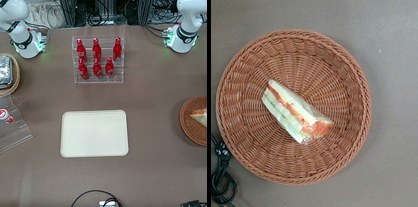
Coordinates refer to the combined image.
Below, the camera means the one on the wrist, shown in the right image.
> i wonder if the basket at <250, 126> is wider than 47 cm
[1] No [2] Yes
1
